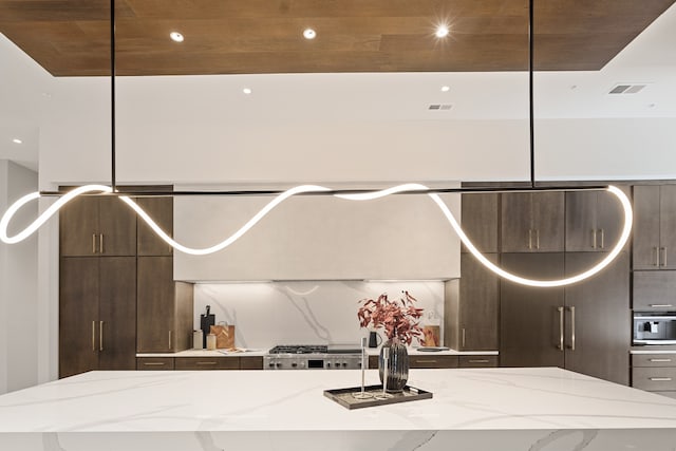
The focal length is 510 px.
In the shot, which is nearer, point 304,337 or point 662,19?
point 662,19

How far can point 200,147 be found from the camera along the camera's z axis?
4547 millimetres

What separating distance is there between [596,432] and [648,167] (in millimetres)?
3620

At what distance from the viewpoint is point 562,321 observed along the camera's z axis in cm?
444

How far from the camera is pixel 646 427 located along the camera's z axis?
1742 millimetres

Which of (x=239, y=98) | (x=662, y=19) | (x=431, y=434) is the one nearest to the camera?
(x=431, y=434)

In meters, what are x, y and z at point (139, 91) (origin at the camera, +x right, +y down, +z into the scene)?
(-1.44, -0.97, 3.72)

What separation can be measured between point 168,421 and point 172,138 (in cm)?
322

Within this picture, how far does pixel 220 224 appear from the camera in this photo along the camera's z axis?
179 inches

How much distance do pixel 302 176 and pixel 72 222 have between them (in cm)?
209

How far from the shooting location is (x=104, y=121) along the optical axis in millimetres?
4488

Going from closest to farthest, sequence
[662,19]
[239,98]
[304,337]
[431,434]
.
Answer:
[431,434]
[662,19]
[239,98]
[304,337]

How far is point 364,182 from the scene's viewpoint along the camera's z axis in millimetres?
4543

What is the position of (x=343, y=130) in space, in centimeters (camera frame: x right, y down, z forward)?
(5, -84, 455)

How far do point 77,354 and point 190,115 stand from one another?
2.30 metres

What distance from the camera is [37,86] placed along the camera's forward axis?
12.0ft

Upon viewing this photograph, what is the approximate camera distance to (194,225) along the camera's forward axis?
455 cm

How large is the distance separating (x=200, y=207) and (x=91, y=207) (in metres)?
0.96

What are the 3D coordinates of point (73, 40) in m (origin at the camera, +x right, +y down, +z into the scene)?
(-1.30, -0.91, 2.52)

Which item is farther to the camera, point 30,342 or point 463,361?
point 30,342

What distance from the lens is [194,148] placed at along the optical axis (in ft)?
14.9

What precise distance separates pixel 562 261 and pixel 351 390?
9.68 feet

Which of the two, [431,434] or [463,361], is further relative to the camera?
[463,361]
